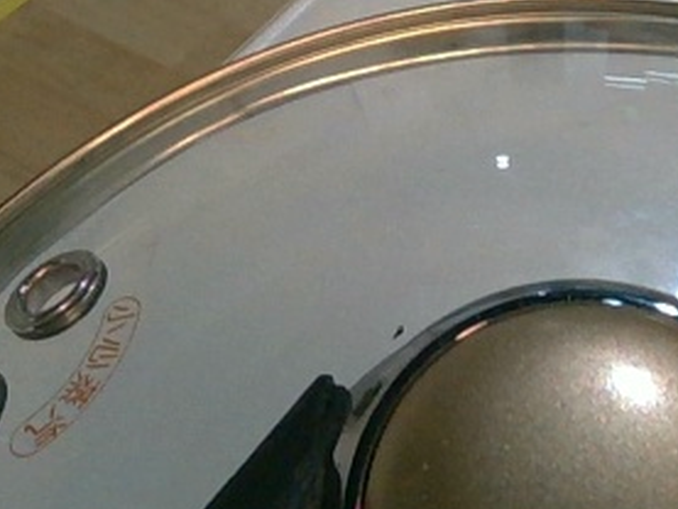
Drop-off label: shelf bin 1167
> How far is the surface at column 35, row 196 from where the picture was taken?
17.8 centimeters
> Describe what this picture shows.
A close view of a clear glass lid with a shiny metal rim, a metal-ringed vent hole, orange-red printed characters and a round brownish knob, with a black piece at the bottom.
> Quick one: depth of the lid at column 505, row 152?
17.8 centimeters
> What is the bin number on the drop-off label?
1167
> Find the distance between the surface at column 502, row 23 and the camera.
18.7 centimeters
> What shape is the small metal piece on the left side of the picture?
A round ring
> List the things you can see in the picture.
Glass lid, brownish knob, metal ring, printed characters, black piece, brown surface
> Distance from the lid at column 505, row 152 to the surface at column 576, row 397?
9.9 centimeters
